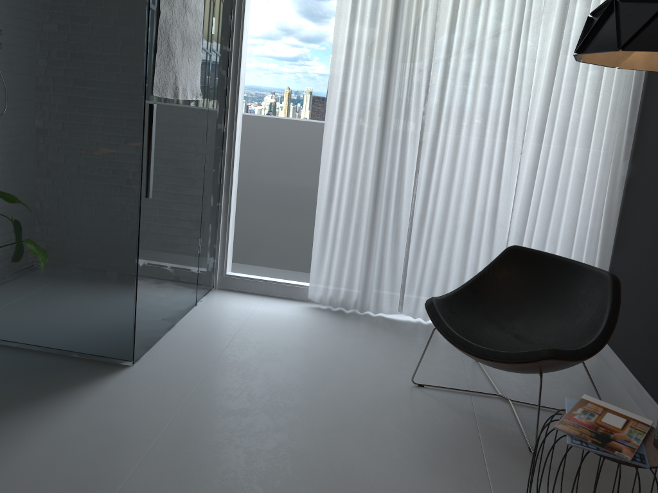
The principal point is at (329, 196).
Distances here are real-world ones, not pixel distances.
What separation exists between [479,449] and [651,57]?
165 centimetres

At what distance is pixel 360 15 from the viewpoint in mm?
3490

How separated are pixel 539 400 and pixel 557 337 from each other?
0.46 m

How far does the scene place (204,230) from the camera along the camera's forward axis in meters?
3.57

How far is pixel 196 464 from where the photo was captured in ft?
6.88

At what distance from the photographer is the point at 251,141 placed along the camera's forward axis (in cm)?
380

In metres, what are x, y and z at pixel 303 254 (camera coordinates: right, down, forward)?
(-0.17, 0.40, 3.88)

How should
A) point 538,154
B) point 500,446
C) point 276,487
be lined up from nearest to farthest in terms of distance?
point 276,487, point 500,446, point 538,154

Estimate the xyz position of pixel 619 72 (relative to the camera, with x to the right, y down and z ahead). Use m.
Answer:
(1.70, -0.72, 3.31)

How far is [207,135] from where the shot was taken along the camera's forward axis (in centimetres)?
343

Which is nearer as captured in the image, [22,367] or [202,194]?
[22,367]

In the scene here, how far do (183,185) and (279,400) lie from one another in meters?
1.27

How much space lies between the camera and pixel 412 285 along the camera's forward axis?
366cm

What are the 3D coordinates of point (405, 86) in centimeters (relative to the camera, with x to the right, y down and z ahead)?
(47, -68, 352)

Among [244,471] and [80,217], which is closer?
[244,471]

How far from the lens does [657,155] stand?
9.91 ft

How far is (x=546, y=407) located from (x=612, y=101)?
1815mm

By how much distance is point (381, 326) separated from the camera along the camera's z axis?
3.57 metres

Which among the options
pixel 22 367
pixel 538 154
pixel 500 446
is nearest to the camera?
pixel 500 446

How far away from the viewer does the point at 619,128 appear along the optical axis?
3.37m

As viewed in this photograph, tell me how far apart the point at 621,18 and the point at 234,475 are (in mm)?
1934

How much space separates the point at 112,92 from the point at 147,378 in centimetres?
134
